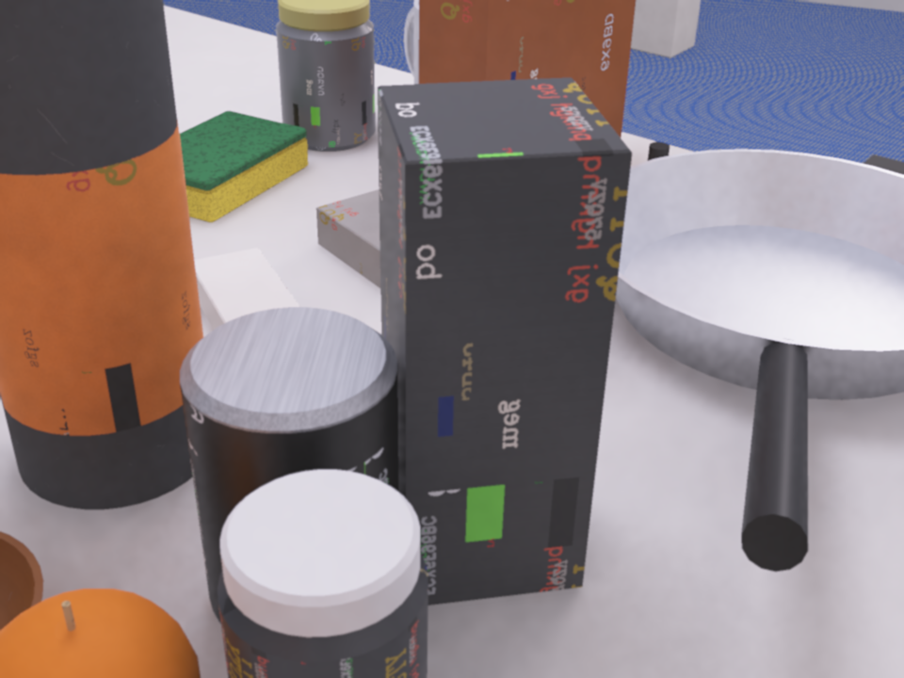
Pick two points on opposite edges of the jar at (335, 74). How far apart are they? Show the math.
Actual size ≈ 6.8 cm
Edges: (278, 76), (374, 74)
Apparent size = √((374 − 278)² + (76 − 74)²) = 96 px
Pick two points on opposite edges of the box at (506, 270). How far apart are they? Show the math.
Actual size ≈ 19.6 cm
Edges: (504, 80), (512, 594)
Apparent size = √((512 − 504)² + (594 − 80)²) = 514 px
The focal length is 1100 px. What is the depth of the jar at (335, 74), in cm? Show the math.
Distance from the camera = focal length × actual size / apparent size = 1100 × 6.8 / 96 = 77.9 cm
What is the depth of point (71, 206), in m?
0.396
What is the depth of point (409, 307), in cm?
35.2
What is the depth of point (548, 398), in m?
0.382
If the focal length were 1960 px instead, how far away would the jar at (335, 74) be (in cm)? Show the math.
Distance from the camera = focal length × actual size / apparent size = 1960 × 6.8 / 96 = 138.8 cm
